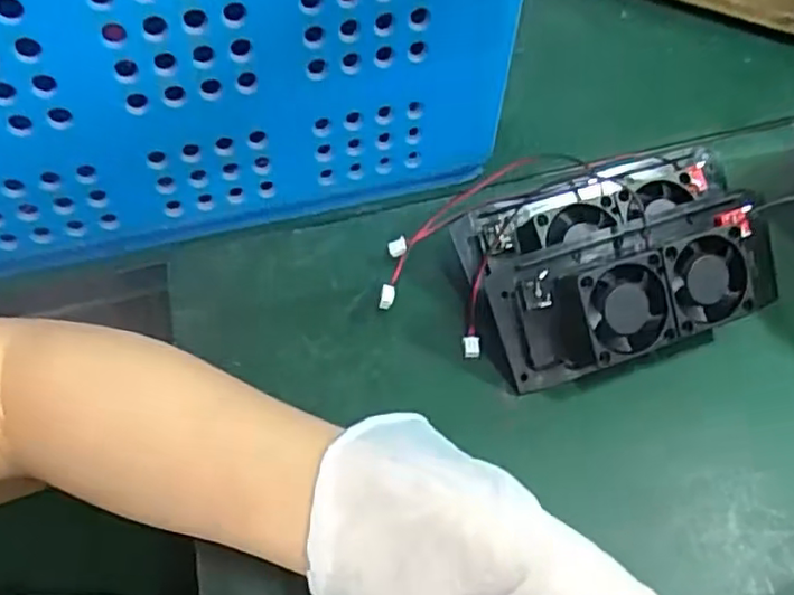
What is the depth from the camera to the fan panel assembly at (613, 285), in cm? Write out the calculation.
Opposite edges: (481, 321), (765, 222)
True span parallel to the image plane ≈ 13.6 cm
Apparent span = √((765 - 481)² + (321 - 222)²) = 301 px
Focal length ≈ 710 px
Distance = focal length · true span / apparent span = 710 · 13.6 / 301 = 32.1 cm
